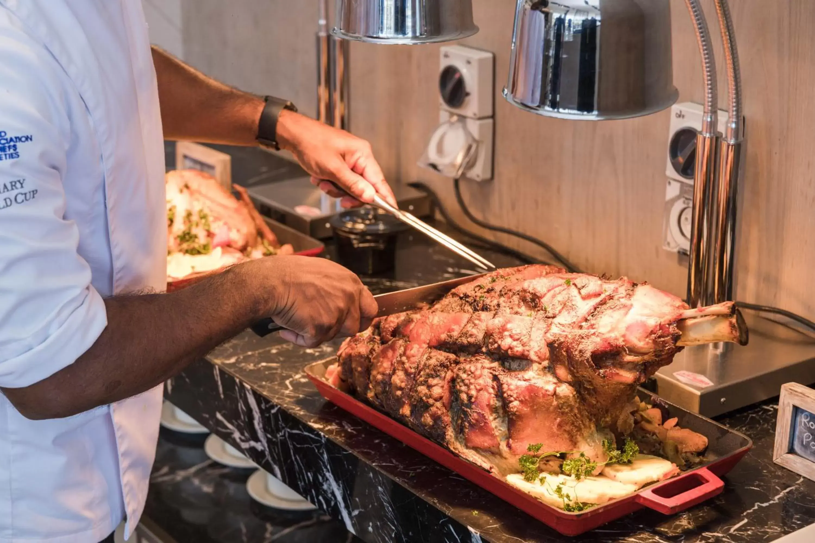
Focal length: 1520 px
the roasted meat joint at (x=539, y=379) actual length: 1.5 ft
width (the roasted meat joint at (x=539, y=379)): 0.8 ft
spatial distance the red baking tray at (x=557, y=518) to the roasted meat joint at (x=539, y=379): 0.5 ft
